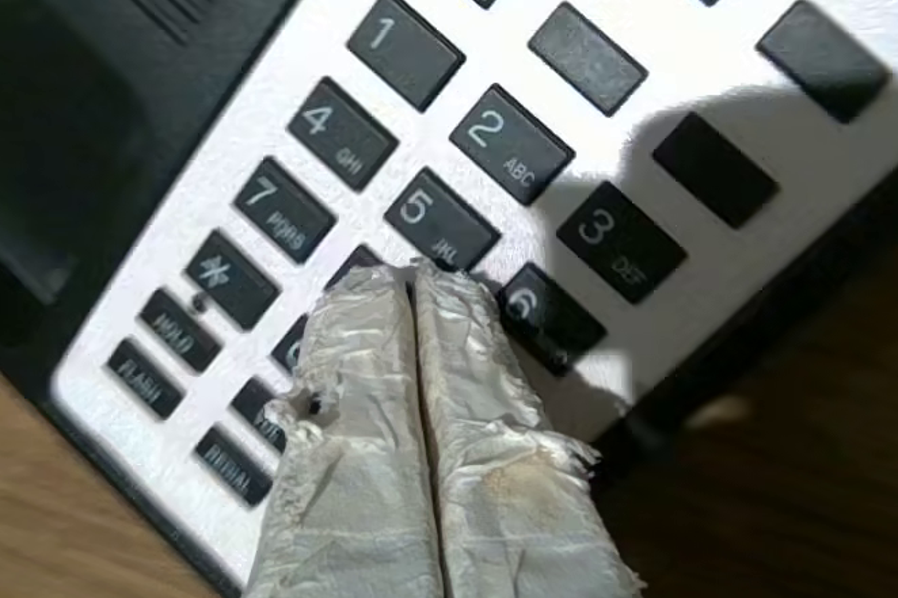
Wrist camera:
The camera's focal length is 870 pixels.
[request] From the camera, how far is the keypad at (506, 143)?
[reply] 4.6 inches.
[request] What's your best estimate of how long the keypad at (506, 143) is?
[reply] 0.6 inches.
